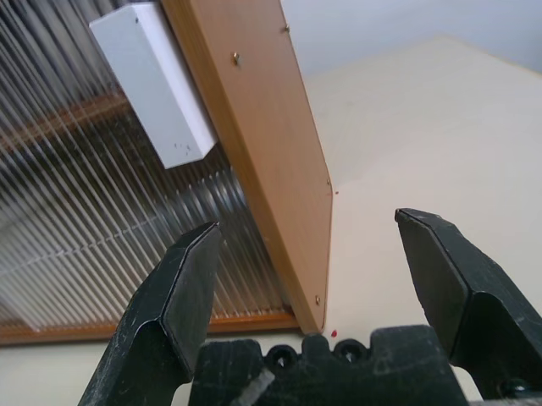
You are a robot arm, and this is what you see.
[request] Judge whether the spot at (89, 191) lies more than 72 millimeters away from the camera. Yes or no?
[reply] Yes.
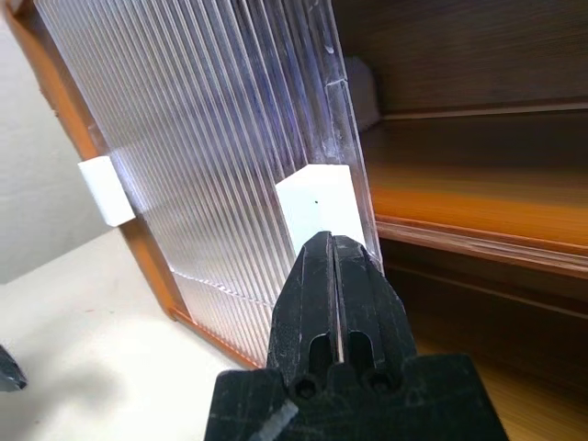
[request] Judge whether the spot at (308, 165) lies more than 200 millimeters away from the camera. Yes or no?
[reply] No.
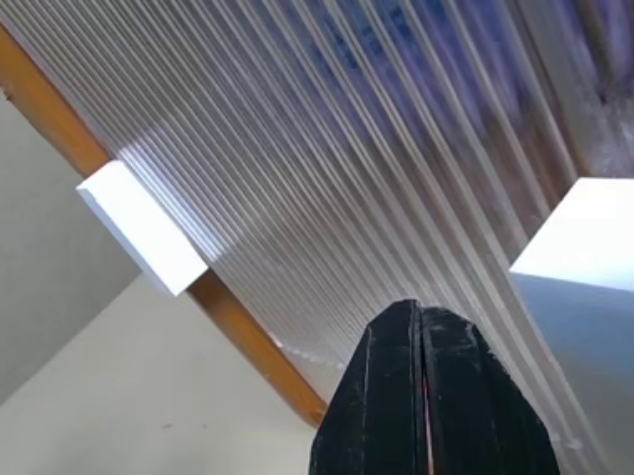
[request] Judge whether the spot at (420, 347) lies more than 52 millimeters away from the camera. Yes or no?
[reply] Yes.
